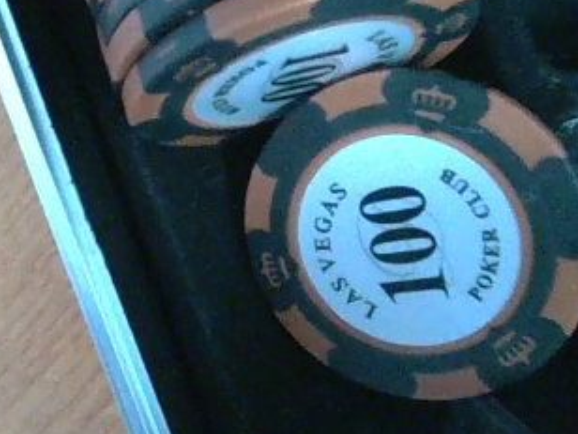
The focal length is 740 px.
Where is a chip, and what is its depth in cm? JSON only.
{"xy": [423, 241], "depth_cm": 8.2}
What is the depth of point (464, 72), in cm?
8.9
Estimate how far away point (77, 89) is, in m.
0.09
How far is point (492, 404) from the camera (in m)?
0.08
